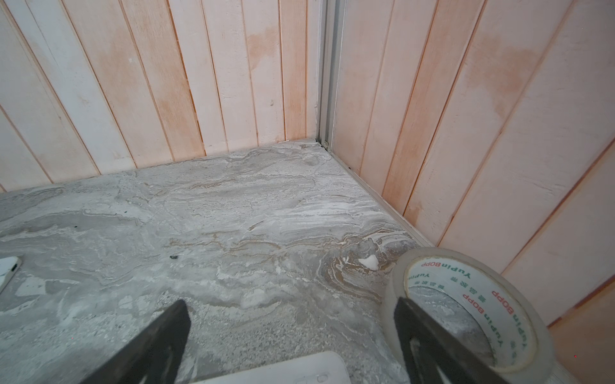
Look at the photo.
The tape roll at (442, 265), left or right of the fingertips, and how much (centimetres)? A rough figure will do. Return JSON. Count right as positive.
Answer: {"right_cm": 14}
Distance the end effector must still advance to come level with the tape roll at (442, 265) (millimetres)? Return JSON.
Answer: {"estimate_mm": 92}
